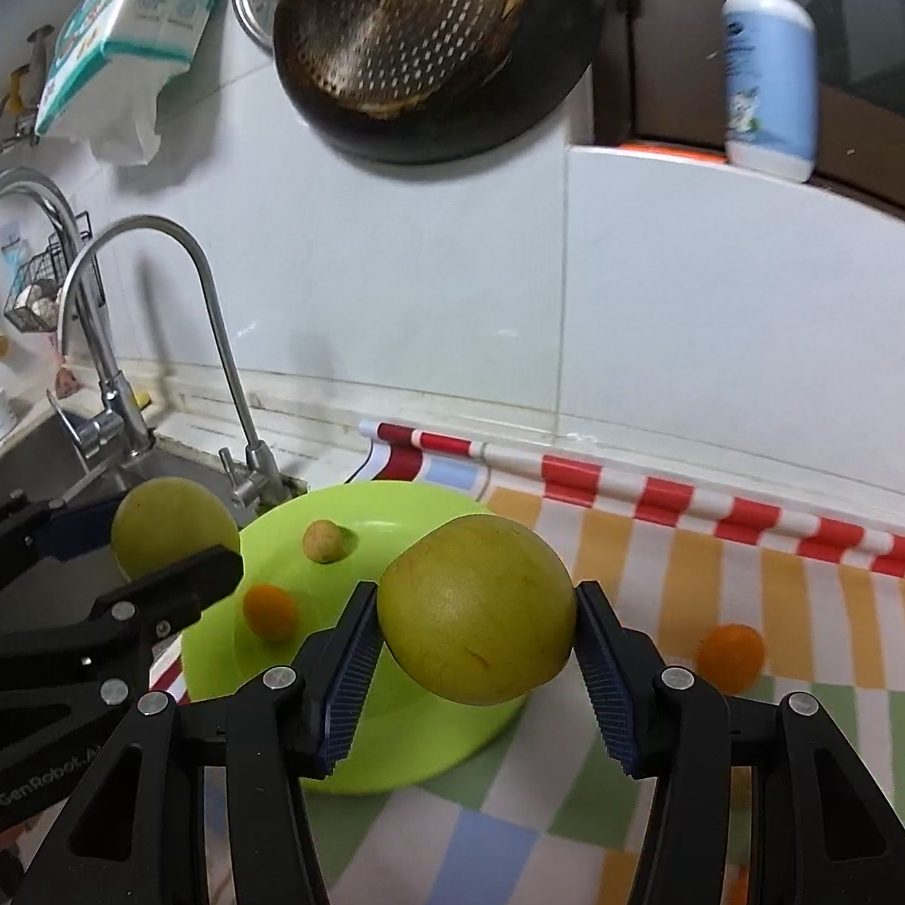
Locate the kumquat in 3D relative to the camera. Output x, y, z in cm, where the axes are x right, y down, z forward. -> (-11.6, 7.9, 22.5)
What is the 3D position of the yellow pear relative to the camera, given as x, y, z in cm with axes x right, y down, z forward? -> (0.0, 3.0, 9.4)
